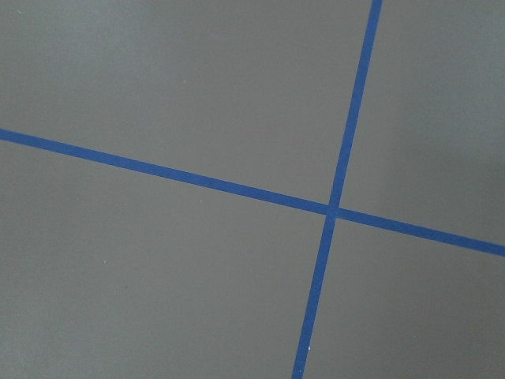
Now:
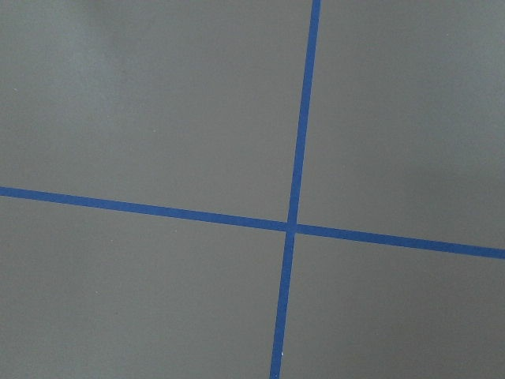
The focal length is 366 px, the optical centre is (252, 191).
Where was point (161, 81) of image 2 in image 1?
[197, 23]
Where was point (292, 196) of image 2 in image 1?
[337, 175]
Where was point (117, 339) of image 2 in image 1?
[125, 317]
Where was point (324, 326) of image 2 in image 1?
[358, 322]
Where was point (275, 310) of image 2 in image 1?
[306, 301]
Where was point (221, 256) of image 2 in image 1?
[250, 235]
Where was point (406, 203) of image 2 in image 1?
[462, 197]
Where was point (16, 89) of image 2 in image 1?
[19, 11]
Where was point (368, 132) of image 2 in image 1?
[430, 112]
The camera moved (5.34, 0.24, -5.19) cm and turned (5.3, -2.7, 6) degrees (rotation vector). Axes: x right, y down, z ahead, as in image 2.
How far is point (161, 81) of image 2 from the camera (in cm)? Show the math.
Same point in image 1: (197, 23)
Lens distortion: small
Without the rotation = (197, 23) rotated by (-5.3, 2.7, -6) degrees = (201, 69)
Parallax in x = 201 - 161 = 40 px
Pixels from centre = 201 - 252 = -51 px
Depth = (focal length * move right - pixels from centre * move ahead) / parallax = (366 * 5.34 - (-51) * (-5.19)) / 40 = (1954.44 - 264.69) / 40 = 1689.75 / 40 = 42.2 cm
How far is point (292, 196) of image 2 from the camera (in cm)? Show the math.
Same point in image 1: (337, 175)
Lens distortion: small
Without the rotation = (337, 175) rotated by (-5.3, 2.7, -6) degrees = (355, 199)
Parallax in x = 355 - 292 = 63 px
Pixels from centre = 355 - 252 = 103 px
Depth = (focal length * move right - pixels from centre * move ahead) / parallax = (366 * 5.34 - 103 * (-5.19)) / 63 = (1954.44 - (-534.57)) / 63 = 2489.01 / 63 = 39.5 cm
